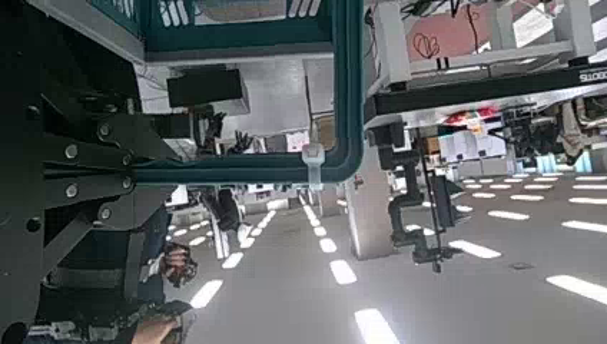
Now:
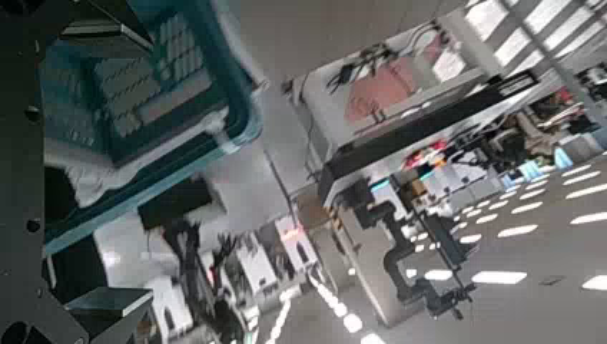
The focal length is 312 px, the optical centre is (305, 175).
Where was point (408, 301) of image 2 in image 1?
[399, 244]
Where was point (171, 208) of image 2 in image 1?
[199, 91]
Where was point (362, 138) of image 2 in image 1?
[416, 81]
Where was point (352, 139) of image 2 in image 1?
[408, 79]
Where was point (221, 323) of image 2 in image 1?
[222, 210]
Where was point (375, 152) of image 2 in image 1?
[426, 100]
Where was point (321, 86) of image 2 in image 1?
[395, 11]
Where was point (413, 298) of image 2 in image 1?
[404, 243]
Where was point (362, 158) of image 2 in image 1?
[412, 102]
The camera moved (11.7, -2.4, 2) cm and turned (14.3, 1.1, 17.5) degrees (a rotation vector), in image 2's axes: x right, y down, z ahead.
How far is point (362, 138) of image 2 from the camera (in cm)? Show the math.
In image 1: (416, 81)
Lens distortion: small
With the camera's turn undone = (416, 81) rotated by (-14.3, -1.1, -17.5) degrees = (384, 135)
Shift in x = 384 - 362 = 22 px
Pixels from centre = 384 - 305 = 79 px
Depth = (focal length * move right - pixels from centre * move ahead) / shift = (312 * 11.7 - 79 * 2) / 22 = (3650.4 - 158) / 22 = 3492.4 / 22 = 158.7 cm
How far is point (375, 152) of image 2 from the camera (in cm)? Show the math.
In image 1: (426, 100)
Lens distortion: small
With the camera's turn undone = (426, 100) rotated by (-14.3, -1.1, -17.5) degrees = (399, 148)
Shift in x = 399 - 375 = 24 px
Pixels from centre = 399 - 305 = 94 px
Depth = (focal length * move right - pixels from centre * move ahead) / shift = (312 * 11.7 - 94 * 2) / 24 = (3650.4 - 188) / 24 = 3462.4 / 24 = 144.3 cm
